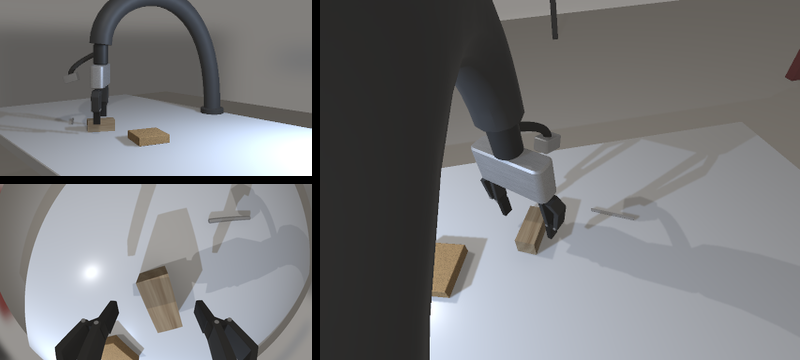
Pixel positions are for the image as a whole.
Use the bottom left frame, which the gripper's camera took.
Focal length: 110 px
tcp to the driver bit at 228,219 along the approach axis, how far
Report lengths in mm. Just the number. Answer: 31
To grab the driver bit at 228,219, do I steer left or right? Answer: right
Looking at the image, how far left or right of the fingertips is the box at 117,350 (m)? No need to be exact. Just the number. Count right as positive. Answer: -0.07
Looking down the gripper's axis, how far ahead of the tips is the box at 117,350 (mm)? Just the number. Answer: 6
